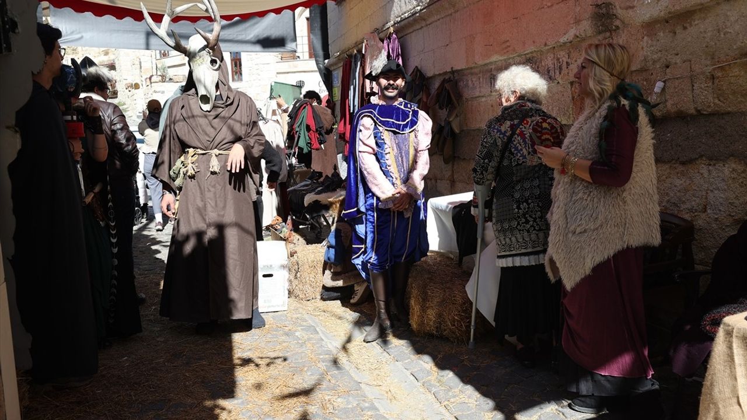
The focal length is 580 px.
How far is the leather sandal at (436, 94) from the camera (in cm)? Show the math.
Endpoints: (446, 79), (428, 105)
Actual size ≈ 37.6 cm
Apparent size = sqrt((446 - 428)^2 + (105 - 79)^2) = 32 px
Depth = focal length * actual size / apparent size = 580 * 37.6 / 32 = 681.5 cm
